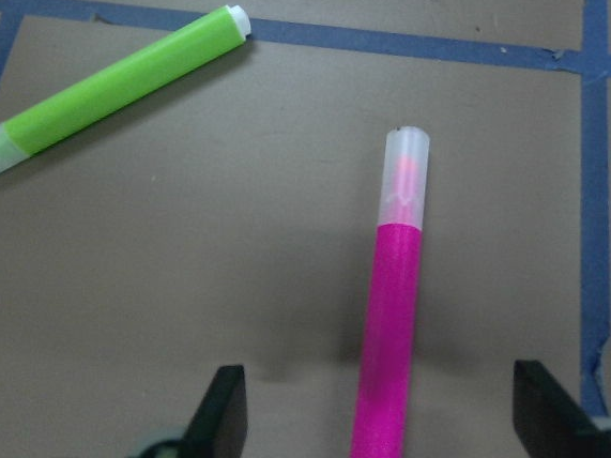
fingers to the pen at (x=73, y=109) forward along the gripper's pointing direction (cm):
3.3
side shift to align with the pen at (x=73, y=109) (cm; use signs: + is right):
-11.1
the pen at (x=73, y=109) up/down offset (gripper frame) (cm; use signs: + is up):
+8.8
